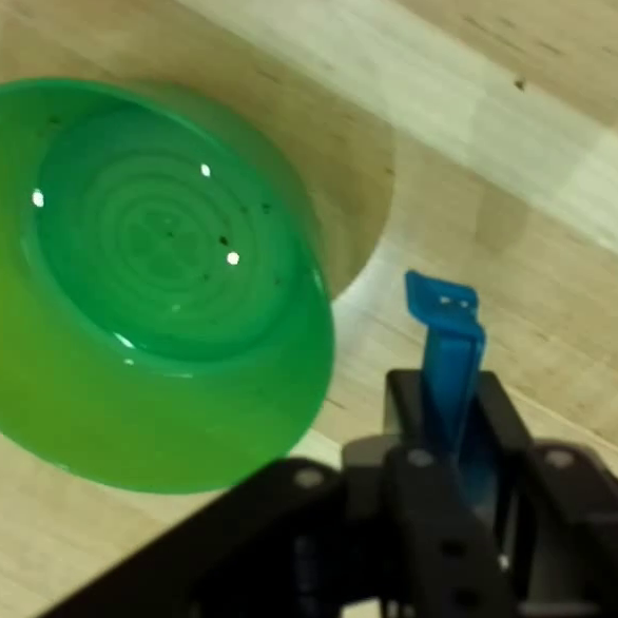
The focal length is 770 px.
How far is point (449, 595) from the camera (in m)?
0.088
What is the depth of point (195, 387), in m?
0.253
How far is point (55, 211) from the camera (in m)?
0.244
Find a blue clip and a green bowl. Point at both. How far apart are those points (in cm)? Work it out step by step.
Blue clip: pixel (440, 301), depth ~ 16.4 cm
Green bowl: pixel (102, 229), depth ~ 24.3 cm
Gap in the image plane ~ 9.6 cm
Depth gap = 24.3 - 16.4 = 7.9 cm
Distance = sqrt(gap in the image plane**2 + depth gap**2) = sqrt(9.6**2 + 7.9**2) = 12.4 cm
